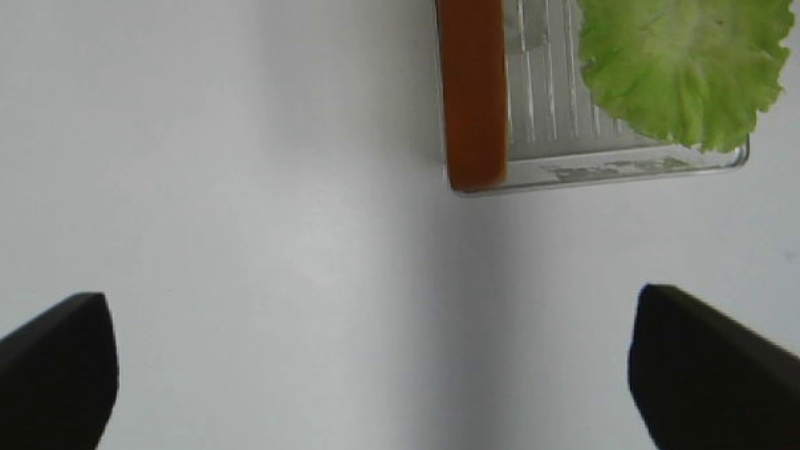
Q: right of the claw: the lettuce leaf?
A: yes
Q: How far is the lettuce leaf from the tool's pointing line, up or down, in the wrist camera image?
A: up 32 mm
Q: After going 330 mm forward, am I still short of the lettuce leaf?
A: no
